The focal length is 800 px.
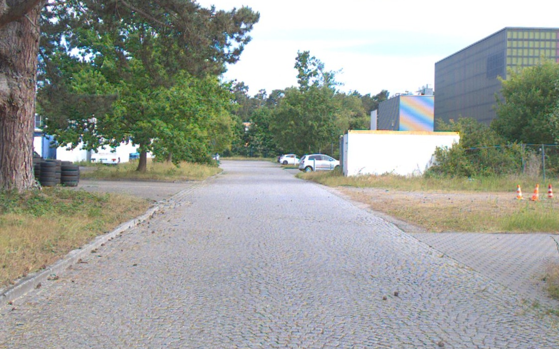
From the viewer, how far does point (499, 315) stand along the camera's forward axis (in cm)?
830

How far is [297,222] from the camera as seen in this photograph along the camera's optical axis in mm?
18622

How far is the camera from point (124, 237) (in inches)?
589

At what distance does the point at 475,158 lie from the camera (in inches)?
1741

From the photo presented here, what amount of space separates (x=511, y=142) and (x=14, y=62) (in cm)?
3294

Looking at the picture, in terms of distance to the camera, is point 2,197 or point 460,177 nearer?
point 2,197

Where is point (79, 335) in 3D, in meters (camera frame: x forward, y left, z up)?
(6.95, 1.74, -1.33)

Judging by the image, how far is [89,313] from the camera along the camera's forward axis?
25.9ft

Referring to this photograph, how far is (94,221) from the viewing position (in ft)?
52.8

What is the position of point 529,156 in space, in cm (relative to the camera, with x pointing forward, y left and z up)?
(4449, -1372, 95)

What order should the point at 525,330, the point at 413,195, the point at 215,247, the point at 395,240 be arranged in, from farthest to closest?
the point at 413,195
the point at 395,240
the point at 215,247
the point at 525,330

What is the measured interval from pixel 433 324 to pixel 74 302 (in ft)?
12.3

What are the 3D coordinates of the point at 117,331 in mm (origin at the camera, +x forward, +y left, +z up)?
(7151, 1450, -1340)

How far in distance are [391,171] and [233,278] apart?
34645 millimetres

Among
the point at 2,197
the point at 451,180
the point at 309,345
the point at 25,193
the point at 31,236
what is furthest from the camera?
the point at 451,180

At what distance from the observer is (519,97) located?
149ft

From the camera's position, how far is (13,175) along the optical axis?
18.7 metres

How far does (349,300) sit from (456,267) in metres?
3.31

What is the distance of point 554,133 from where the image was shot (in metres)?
43.1

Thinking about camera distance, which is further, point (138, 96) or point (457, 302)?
point (138, 96)

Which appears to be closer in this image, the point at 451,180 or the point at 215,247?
the point at 215,247

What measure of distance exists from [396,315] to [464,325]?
0.69m

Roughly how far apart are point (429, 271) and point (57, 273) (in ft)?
16.5
